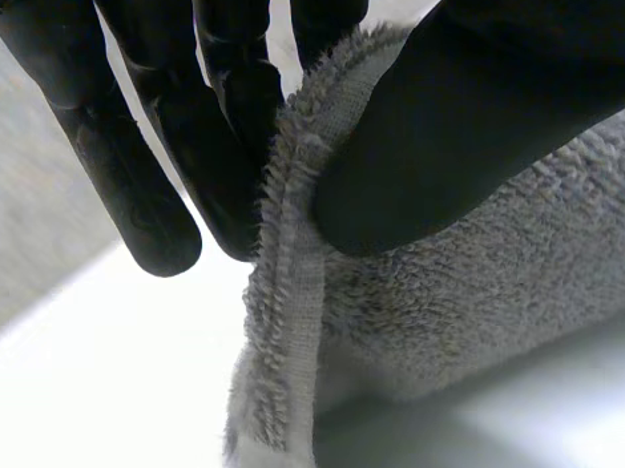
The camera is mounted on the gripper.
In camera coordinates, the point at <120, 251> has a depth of 24.5 inches.
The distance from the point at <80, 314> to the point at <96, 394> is 7.1 inches.
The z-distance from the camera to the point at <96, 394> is 13.5 inches.
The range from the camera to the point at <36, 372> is 17.3 inches.
